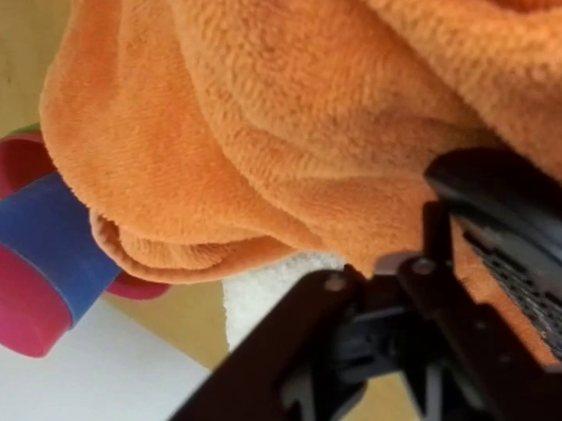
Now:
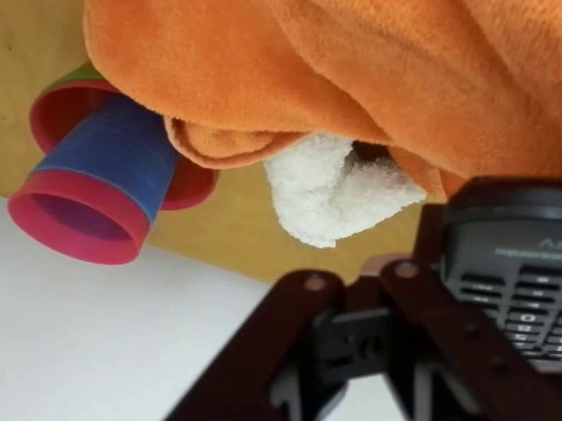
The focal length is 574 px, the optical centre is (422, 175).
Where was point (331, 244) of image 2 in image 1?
hidden
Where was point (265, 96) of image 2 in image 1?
[205, 213]
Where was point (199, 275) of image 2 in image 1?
[170, 359]
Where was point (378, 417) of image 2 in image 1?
out of view
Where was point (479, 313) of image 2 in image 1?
on the gripper
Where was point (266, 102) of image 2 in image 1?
[205, 220]
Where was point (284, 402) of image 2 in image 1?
on the gripper
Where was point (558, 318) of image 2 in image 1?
moved
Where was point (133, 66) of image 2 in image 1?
[72, 137]
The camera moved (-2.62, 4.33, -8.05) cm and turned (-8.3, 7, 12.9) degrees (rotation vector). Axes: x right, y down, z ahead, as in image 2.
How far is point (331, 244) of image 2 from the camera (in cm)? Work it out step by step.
Match in image 1: hidden, so can't triangulate
Depth by eye ≈ 40.5 cm
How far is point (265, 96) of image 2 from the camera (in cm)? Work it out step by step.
Match in image 1: (205, 213)
Lens distortion: small
Corrected for the turn = (205, 213) rotated by (8.3, -7, -12.9) degrees = (128, 188)
Shift in x = 128 - 265 = -137 px
Pixels from centre = 128 - 422 = -294 px
Depth = (focal length * move right - pixels from centre * move ahead) / shift = (574 * (-2.62) - (-294) * (-8.05)) / (-137) = (-1503.88 - 2366.7) / (-137) = -3870.58 / (-137) = 28.3 cm
